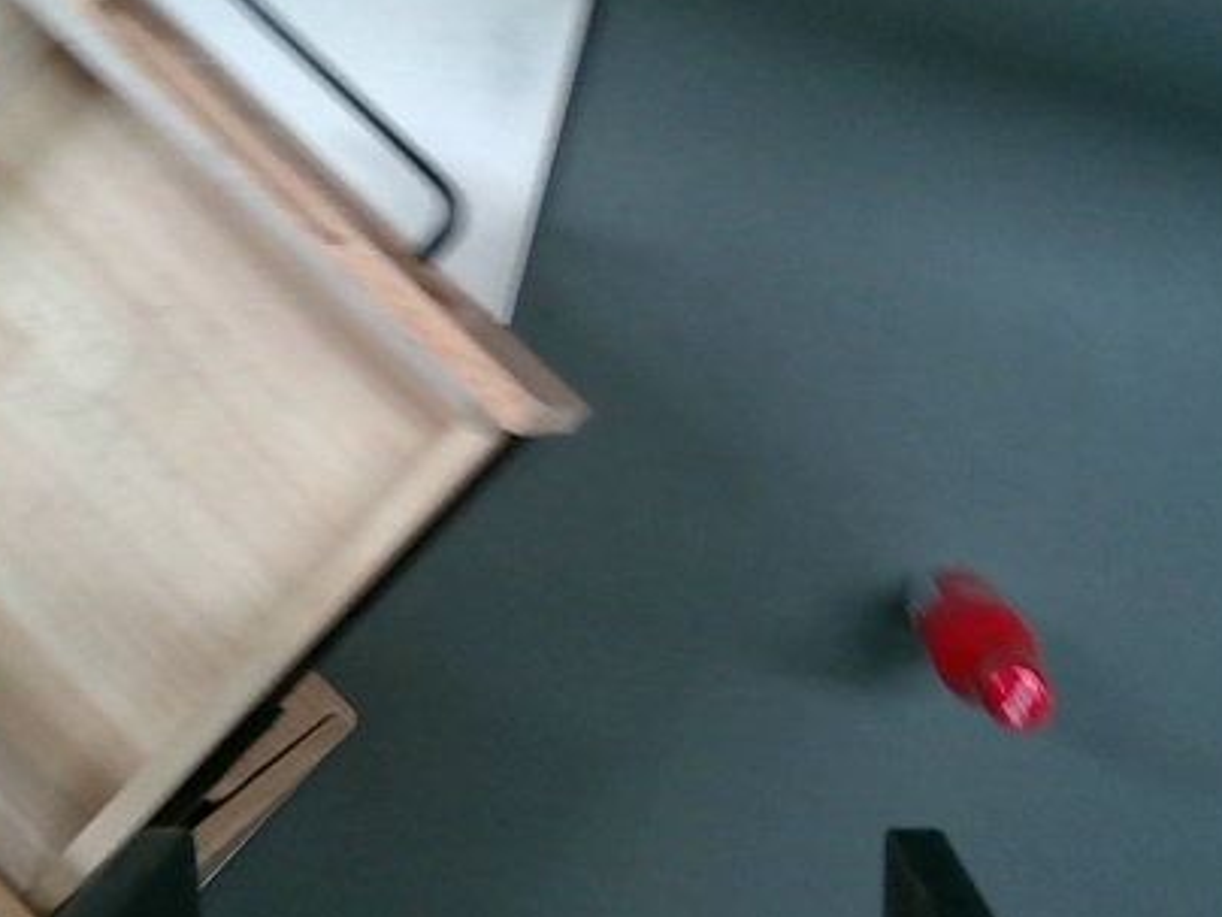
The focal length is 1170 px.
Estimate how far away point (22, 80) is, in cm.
50.5
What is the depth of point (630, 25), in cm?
68.3
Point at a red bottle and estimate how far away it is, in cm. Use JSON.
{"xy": [987, 655], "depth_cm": 54.0}
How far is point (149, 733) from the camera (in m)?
0.52
